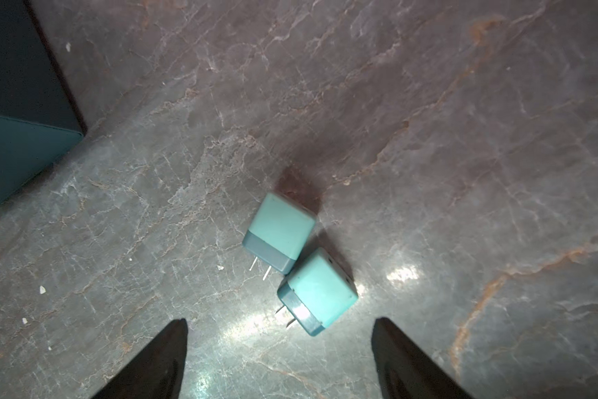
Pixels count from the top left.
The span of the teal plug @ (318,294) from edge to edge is 4.8 cm.
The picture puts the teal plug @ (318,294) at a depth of 16.3 cm.
